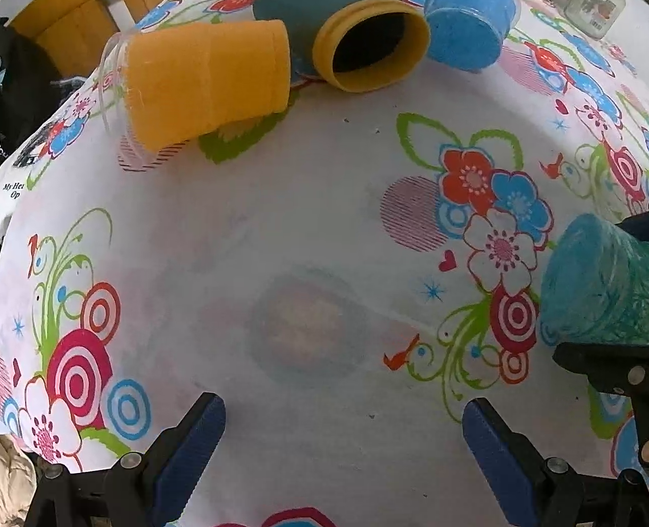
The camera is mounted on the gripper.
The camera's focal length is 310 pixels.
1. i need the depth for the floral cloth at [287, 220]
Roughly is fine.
Maybe 13 cm.
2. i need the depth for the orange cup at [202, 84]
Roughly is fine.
Maybe 11 cm.
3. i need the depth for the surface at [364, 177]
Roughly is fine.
Maybe 14 cm.
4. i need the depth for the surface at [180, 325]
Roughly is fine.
Maybe 12 cm.
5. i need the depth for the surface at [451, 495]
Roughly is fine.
Maybe 9 cm.
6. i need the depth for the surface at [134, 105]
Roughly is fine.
Maybe 10 cm.
